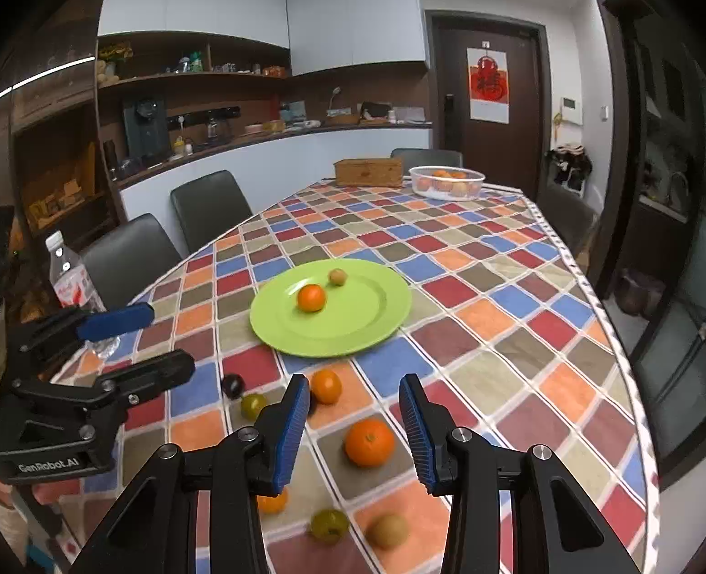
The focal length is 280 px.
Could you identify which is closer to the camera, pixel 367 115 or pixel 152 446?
pixel 152 446

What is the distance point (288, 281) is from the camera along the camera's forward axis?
0.430m

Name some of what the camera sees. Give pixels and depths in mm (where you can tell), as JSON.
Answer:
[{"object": "green plate", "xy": [378, 334], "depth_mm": 310}, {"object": "small brown fruit", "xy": [337, 277], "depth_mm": 414}, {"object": "water bottle", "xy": [72, 278]}]

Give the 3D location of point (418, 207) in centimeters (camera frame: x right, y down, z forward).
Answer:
(18.3, -22.6, 76.0)

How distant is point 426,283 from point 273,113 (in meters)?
2.366

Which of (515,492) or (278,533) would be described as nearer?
(515,492)

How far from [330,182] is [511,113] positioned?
1.802 m

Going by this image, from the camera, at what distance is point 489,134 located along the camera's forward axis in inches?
74.32

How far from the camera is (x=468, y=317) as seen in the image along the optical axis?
1.148 feet

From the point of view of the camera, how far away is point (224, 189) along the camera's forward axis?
1.156 meters

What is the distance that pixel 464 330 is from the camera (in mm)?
329

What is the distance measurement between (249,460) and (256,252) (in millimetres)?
561

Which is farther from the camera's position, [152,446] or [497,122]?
[497,122]

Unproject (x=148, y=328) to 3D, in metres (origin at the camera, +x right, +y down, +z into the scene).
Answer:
(-0.346, 0.064, 0.379)

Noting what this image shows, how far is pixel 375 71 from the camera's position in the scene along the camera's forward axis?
168.8 centimetres

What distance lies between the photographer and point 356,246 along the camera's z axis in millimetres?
556

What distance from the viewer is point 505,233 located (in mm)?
585

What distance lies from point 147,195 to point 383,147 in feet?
5.155
